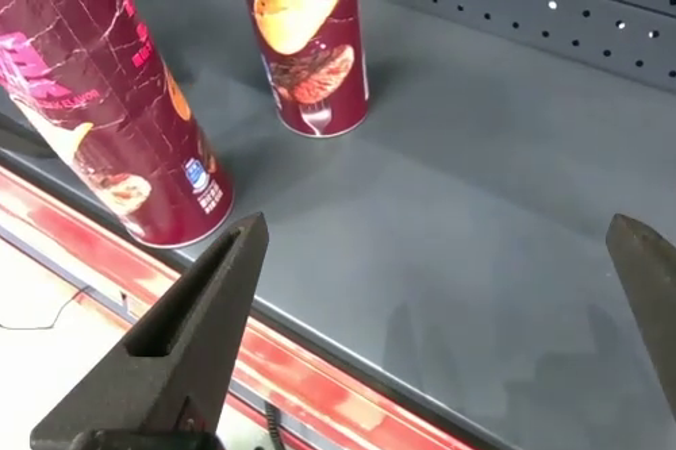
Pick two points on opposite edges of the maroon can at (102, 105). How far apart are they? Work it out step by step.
True size ≈ 5.9 cm
Edge pixels: (52, 148), (160, 58)
Size in pixels = √((160 - 52)² + (148 - 58)²) = 141 px
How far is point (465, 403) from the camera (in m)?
0.201
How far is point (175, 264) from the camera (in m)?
0.254
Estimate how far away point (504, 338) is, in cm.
22.0
